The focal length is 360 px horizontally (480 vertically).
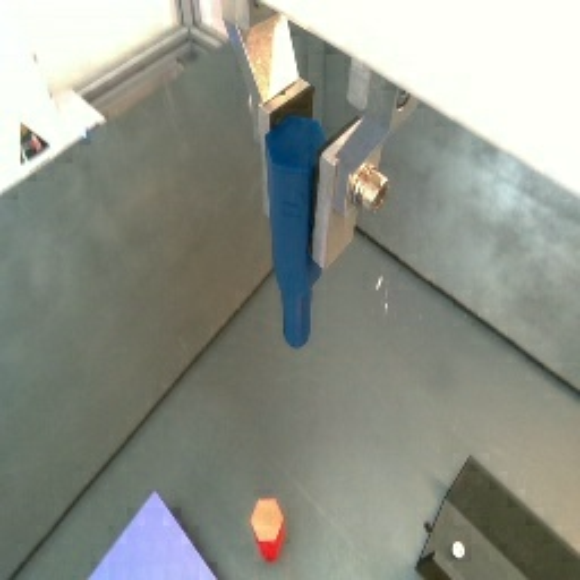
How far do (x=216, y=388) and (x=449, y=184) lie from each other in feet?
1.115

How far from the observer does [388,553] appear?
0.323 m

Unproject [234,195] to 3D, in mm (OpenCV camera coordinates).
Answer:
(-60, -89, 435)

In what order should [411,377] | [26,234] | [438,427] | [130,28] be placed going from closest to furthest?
[26,234], [438,427], [411,377], [130,28]

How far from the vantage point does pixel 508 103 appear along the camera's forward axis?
0.208 ft

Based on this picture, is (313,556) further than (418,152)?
No

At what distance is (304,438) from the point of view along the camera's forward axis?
0.372 m

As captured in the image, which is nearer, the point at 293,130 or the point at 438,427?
the point at 293,130

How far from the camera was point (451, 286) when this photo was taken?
0.449m

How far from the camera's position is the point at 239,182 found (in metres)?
0.438

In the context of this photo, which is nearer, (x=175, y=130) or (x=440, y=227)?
(x=175, y=130)

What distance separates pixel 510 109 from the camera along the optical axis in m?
0.064

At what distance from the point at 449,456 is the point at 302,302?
0.276 metres

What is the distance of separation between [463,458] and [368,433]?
98 millimetres

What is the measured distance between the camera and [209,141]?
416mm

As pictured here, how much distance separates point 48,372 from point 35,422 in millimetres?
35

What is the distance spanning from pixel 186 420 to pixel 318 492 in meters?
0.149

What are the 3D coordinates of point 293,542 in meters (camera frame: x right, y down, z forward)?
(0.010, 0.174, 0.327)

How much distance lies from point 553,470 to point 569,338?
11.2cm

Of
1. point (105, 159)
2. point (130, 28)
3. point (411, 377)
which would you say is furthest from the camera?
point (130, 28)

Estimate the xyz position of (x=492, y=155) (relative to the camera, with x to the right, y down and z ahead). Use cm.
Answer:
(24.6, -12.1, 41.3)

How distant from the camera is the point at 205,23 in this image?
85.6 cm

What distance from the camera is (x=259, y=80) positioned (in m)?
0.127
